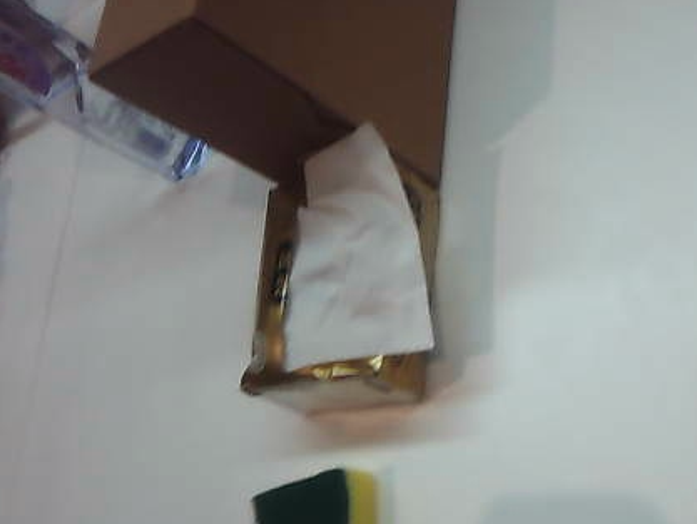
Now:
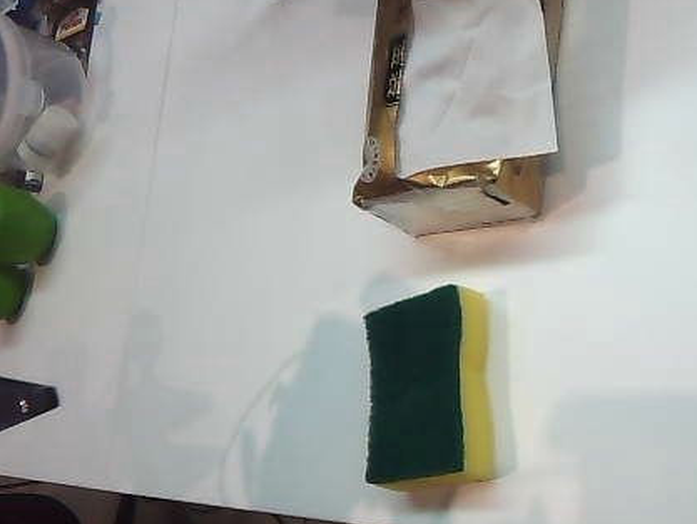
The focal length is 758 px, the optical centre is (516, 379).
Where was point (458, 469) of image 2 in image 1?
out of view
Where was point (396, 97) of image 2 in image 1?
[283, 297]
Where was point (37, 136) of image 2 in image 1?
out of view
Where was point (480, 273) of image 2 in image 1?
[369, 451]
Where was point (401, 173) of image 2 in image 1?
[288, 366]
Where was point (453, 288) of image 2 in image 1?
[340, 472]
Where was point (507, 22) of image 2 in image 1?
[385, 237]
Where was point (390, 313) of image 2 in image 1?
[277, 498]
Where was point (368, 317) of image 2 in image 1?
[256, 500]
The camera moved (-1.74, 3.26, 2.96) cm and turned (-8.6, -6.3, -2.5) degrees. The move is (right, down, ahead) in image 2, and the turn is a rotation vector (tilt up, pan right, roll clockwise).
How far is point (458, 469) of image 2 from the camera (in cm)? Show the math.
Match in image 1: out of view, so can't triangulate
Depth by eye ≈ 38.3 cm
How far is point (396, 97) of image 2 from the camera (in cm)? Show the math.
Match in image 1: (283, 297)
Lens distortion: small
Without the rotation = (283, 297) rotated by (8.6, 6.3, 2.5) degrees = (373, 174)
Disparity in y = 174 - 97 = 77 px
Pixels from centre = 174 - 379 = -205 px
Depth = (focal length × move down - pixels from centre × move ahead) / disparity = (758 × 3.26 - (-205) × 2.96) / 77 = (2471.08 - (-606.8)) / 77 = 3077.88 / 77 = 40.0 cm
